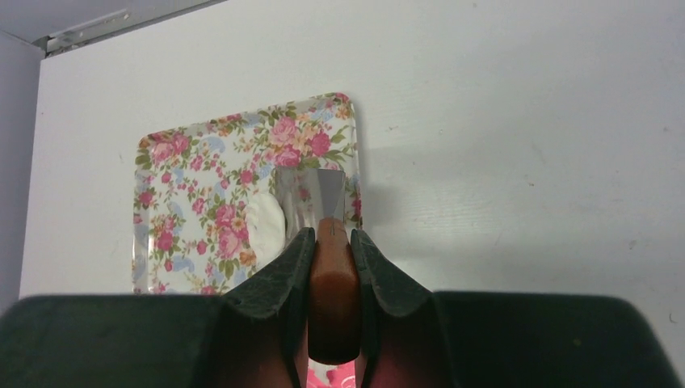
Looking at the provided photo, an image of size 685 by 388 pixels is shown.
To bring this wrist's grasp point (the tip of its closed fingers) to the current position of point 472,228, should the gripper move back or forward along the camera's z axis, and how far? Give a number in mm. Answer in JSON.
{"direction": "forward", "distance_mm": 168}

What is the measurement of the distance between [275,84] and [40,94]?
17.17 inches

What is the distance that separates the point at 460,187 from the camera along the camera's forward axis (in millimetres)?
325

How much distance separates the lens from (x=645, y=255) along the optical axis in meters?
0.27

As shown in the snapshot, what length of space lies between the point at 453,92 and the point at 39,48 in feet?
2.31

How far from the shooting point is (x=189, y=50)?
1.518 ft

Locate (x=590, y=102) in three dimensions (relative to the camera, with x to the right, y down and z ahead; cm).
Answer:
(21.6, -7.9, 29.9)

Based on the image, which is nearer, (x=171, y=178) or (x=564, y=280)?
(x=564, y=280)

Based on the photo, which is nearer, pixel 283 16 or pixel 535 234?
pixel 535 234

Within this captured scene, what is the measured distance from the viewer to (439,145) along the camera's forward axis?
337 millimetres

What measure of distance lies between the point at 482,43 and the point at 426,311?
364mm

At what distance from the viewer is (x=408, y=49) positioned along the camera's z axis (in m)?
0.36

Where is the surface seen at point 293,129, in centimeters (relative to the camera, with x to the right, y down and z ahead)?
(-5.1, -7.1, 39.0)

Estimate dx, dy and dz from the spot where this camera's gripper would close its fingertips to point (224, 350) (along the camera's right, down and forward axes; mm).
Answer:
(-9, -2, -113)

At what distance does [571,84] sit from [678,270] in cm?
16.9

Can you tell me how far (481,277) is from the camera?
0.31 metres

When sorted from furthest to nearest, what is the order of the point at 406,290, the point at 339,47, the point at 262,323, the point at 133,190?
the point at 133,190
the point at 339,47
the point at 406,290
the point at 262,323

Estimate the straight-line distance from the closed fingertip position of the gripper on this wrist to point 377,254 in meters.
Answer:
0.04

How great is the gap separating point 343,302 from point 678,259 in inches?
12.29

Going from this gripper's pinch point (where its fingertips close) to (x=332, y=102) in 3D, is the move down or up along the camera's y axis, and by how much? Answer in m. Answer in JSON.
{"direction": "up", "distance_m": 0.115}

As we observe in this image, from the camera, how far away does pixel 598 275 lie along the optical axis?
11.03 inches

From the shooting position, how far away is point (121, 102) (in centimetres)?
49.4

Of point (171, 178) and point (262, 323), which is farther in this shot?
point (171, 178)

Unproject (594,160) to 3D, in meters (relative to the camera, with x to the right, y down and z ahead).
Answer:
(0.215, -0.028, 0.292)

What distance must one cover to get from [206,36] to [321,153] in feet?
0.79

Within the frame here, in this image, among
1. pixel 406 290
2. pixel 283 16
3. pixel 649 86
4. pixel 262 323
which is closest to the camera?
pixel 262 323

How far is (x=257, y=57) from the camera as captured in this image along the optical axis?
1.390ft
